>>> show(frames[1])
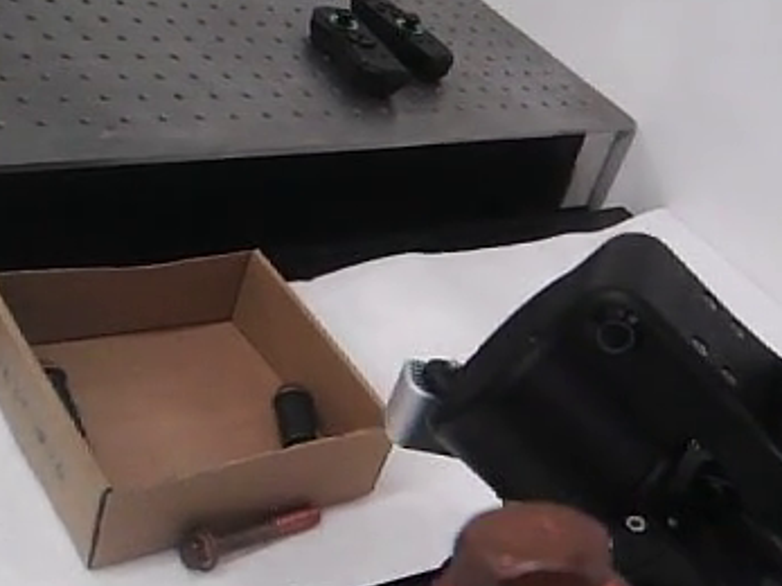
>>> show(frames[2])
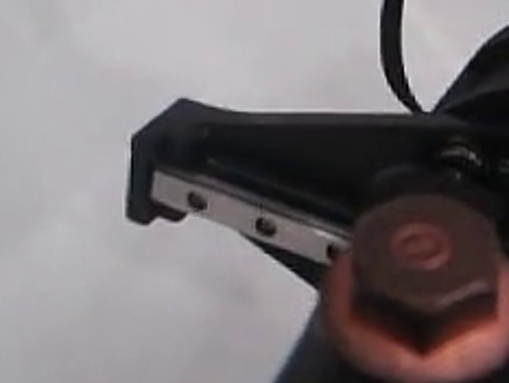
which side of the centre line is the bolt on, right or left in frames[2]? Right.
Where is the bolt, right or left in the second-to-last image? Left.
